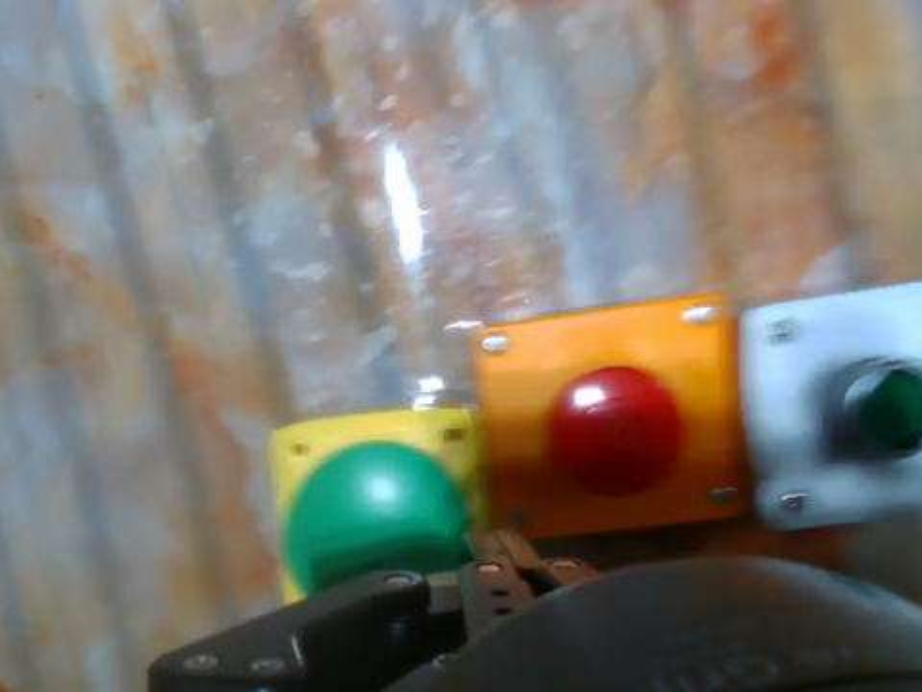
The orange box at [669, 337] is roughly 79 millimeters across.
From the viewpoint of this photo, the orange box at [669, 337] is 279 millimeters away.
